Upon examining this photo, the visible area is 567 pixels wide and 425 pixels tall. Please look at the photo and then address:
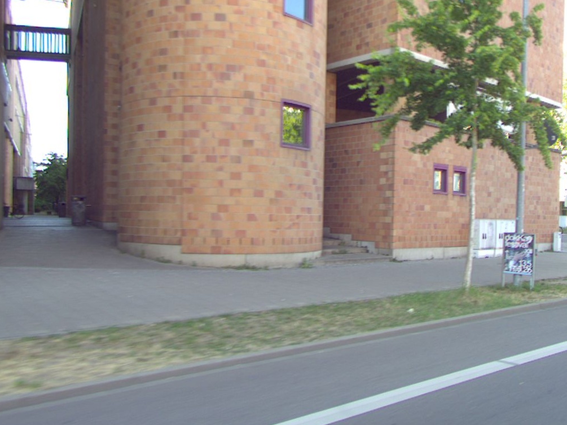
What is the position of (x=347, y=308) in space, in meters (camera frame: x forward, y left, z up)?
(9.11, -1.04, -1.51)

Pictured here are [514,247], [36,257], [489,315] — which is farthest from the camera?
[36,257]

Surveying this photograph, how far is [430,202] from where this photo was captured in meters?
18.8

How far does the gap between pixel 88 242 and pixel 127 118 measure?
153 inches

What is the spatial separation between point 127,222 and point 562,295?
1063cm

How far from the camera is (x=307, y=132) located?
1543 cm

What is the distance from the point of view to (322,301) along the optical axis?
9.43m

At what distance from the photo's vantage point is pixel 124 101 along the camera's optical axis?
15.2 m

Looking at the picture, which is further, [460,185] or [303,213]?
[460,185]

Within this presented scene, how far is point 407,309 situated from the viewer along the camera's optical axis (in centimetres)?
922

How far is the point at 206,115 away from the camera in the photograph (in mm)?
14034

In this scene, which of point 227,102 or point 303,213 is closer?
point 227,102

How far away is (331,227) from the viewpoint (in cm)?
1971

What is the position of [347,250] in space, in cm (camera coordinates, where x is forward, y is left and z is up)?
(1776, -204, -117)

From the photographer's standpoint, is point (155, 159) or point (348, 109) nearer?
point (155, 159)

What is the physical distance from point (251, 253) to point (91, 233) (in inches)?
269

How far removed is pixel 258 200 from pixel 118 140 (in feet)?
14.7

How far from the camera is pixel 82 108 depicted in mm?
31550

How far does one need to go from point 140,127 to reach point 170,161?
1.32 meters

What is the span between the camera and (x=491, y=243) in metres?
20.5

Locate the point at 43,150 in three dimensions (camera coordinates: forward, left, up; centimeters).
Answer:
(7427, 3121, 775)

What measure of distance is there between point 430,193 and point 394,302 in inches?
381

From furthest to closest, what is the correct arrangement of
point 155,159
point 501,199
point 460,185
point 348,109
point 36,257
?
1. point 348,109
2. point 501,199
3. point 460,185
4. point 155,159
5. point 36,257
